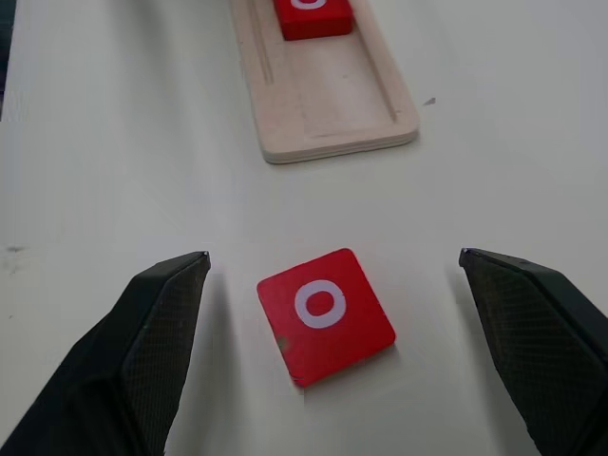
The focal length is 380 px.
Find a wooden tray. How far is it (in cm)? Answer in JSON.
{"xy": [330, 97], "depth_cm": 15.5}
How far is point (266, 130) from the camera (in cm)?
14.3
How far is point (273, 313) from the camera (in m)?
0.11
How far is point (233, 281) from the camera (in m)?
0.12
